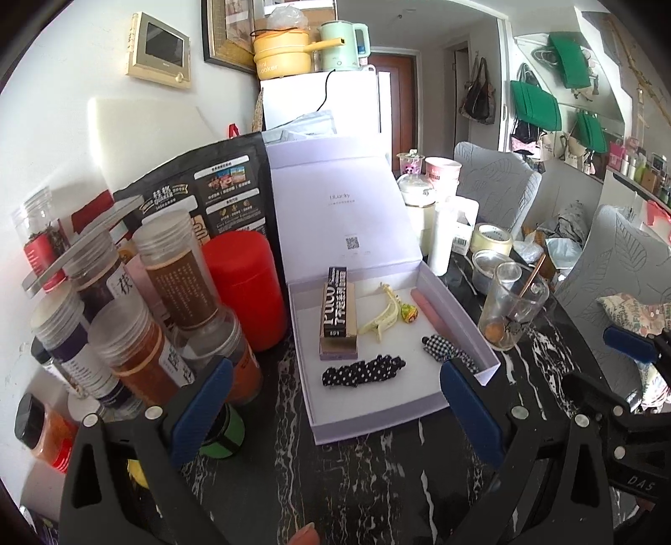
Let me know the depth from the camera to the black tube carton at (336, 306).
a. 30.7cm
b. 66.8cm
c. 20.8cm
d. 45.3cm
a. 30.7cm
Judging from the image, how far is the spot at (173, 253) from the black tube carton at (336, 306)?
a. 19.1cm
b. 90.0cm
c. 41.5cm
a. 19.1cm
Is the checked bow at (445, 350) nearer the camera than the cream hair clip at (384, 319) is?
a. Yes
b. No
a. Yes
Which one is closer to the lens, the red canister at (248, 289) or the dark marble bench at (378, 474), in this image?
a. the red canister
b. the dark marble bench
b. the dark marble bench
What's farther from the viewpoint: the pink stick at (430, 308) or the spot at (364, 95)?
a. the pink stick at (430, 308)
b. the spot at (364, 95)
b. the spot at (364, 95)
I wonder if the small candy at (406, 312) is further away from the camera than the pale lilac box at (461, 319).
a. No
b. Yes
b. Yes
